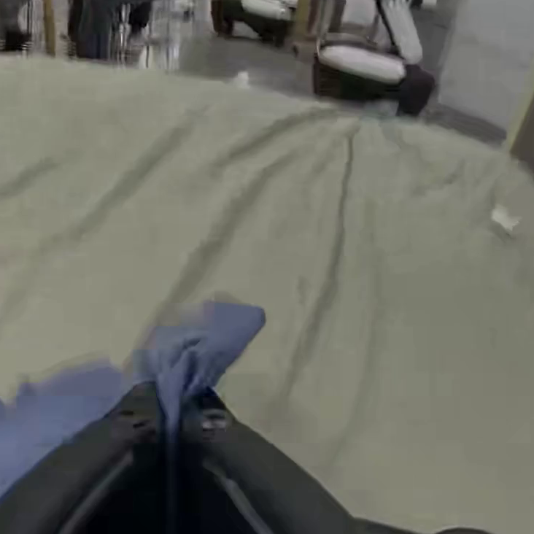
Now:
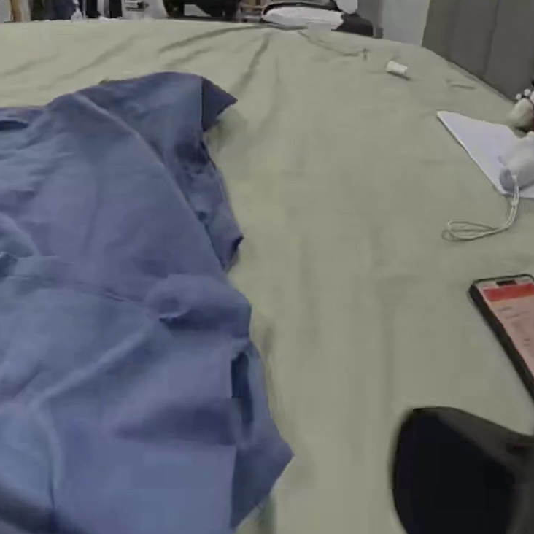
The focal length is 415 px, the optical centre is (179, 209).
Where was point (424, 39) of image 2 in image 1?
[517, 145]
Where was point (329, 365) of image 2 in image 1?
out of view
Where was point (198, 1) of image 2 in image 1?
[248, 21]
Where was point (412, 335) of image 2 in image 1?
out of view
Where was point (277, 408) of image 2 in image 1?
out of view
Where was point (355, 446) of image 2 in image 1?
out of view
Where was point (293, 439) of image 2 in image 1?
out of view
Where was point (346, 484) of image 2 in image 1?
out of view
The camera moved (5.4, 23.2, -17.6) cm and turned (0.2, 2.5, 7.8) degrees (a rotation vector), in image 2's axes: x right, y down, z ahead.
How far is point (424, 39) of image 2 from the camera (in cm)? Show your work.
In image 1: (517, 145)
Lens distortion: too large to triangulate
Estimated depth ≈ 100.3 cm
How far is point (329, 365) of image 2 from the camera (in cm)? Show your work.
In image 1: out of view, so can't triangulate
Estimated depth ≈ 22.2 cm
